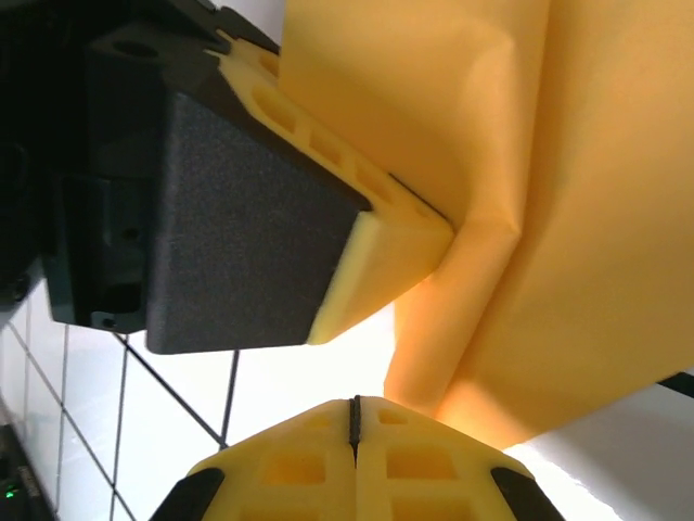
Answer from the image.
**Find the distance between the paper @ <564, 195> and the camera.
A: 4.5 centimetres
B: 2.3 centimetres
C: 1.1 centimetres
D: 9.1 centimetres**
D

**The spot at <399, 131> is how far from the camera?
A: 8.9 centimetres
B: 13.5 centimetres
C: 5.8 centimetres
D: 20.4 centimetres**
A

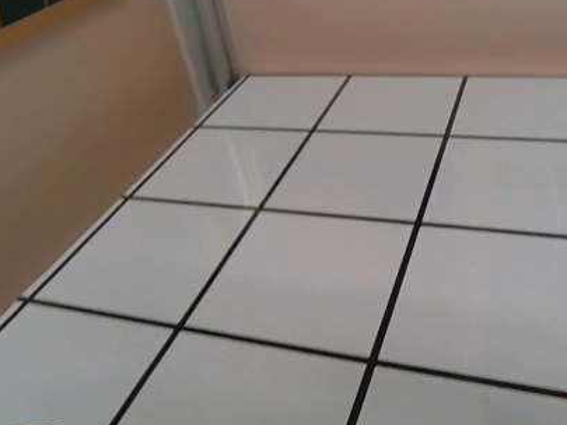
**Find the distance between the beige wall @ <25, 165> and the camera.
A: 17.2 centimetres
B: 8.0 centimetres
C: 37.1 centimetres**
C

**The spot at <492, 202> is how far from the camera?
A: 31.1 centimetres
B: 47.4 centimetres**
A

